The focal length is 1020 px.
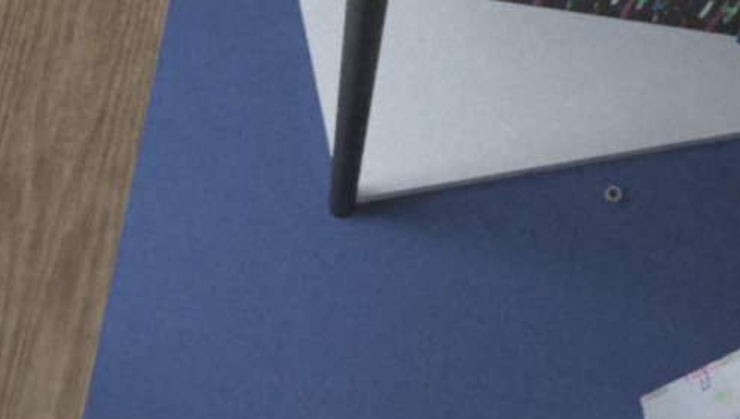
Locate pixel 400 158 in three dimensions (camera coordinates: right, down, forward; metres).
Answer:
(0.020, -0.033, 0.665)

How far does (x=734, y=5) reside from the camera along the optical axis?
0.67 m

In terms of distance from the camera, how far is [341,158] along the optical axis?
1.850 ft

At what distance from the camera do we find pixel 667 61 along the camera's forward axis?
0.70 metres

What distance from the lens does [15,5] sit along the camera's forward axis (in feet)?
4.72

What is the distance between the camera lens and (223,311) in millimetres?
636

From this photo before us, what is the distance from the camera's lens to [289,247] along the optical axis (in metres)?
0.65

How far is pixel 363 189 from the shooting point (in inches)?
25.84

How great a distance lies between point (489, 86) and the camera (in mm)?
686

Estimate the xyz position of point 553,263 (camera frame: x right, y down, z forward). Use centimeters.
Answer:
(11.8, 3.5, 66.1)

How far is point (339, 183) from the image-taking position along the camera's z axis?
60.1 centimetres
